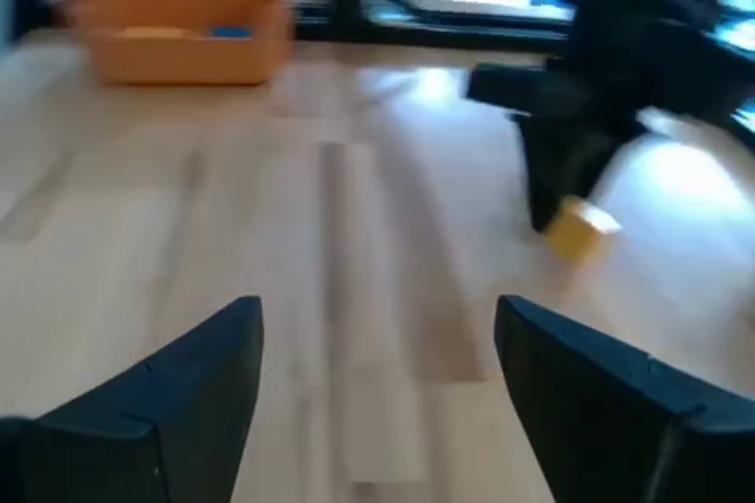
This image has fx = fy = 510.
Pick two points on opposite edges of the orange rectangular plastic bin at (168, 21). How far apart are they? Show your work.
Physical span ~ 18.7 cm
Opposite edges: (71, 21), (290, 21)
Span in pixels = 290 - 71 = 219 px
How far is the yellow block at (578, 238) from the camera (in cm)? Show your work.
Physical span ~ 4.0 cm
Opposite edges: (566, 260), (596, 207)
Span in pixels = sqrt((596 - 566)**2 + (260 - 207)**2) = 61 px
Depth = focal length * physical span / span in pixels = 510 * 4.0 / 61 = 33.4 cm
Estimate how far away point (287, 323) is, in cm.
28.7
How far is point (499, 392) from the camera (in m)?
0.265
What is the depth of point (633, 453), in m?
0.064
